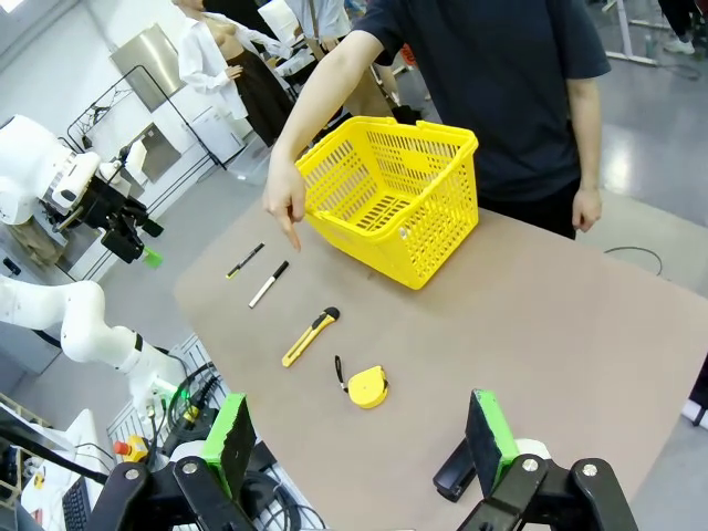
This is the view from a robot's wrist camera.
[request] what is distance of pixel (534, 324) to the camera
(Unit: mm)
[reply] 559 millimetres or so.
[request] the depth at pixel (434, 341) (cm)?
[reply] Estimated at 62.6 centimetres.
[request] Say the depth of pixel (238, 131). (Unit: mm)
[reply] Roughly 3956 millimetres from the viewpoint.
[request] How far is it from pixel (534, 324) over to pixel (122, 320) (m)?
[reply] 3.534 metres or so.
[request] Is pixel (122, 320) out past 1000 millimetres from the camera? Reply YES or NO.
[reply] YES
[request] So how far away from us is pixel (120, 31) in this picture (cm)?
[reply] Depth: 320.2 centimetres.
